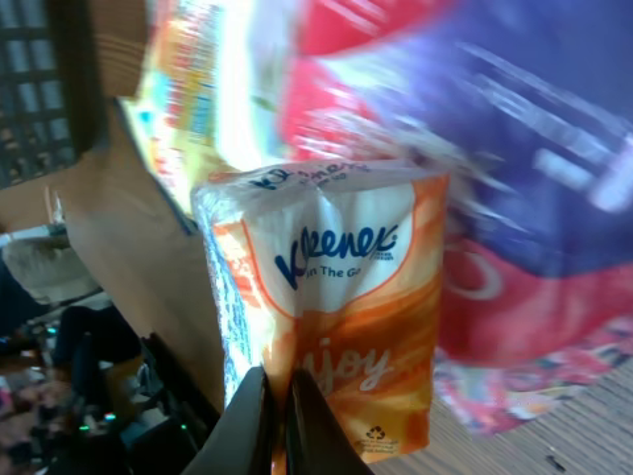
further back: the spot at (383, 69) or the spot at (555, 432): The spot at (555, 432).
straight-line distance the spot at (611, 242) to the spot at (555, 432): 12.0 centimeters.
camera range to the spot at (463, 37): 9.9 centimeters.
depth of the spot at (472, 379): 12.7 centimeters.
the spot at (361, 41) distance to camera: 11.7 centimeters.
